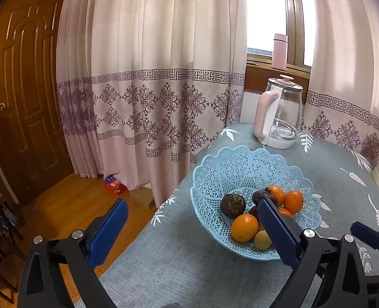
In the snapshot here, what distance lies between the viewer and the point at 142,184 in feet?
3.85

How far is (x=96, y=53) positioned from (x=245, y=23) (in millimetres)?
876

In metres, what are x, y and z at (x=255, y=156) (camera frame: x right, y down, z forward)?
(0.130, 0.004, 0.303)

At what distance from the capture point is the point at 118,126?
1028 millimetres

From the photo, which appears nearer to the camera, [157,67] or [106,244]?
[106,244]

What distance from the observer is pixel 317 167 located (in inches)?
13.38

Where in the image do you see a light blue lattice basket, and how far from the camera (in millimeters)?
[220, 166], 288 millimeters

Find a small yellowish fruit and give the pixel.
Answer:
(263,240)

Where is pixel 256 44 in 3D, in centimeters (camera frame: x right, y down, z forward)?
(33.3, -54.8, 62.4)

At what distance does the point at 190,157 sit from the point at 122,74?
598 mm

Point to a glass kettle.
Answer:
(281, 115)

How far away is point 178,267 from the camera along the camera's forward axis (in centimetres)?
16.7

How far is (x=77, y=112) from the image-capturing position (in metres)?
1.03

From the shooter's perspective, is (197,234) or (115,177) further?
(115,177)

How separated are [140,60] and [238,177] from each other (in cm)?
69.3

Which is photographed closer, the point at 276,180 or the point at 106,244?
the point at 106,244

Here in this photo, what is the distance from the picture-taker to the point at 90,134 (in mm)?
1162

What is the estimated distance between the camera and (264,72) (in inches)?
21.54

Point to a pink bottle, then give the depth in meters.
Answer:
[280,51], 0.485 meters

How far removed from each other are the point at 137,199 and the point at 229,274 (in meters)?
1.10

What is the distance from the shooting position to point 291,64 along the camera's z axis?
22.61 inches
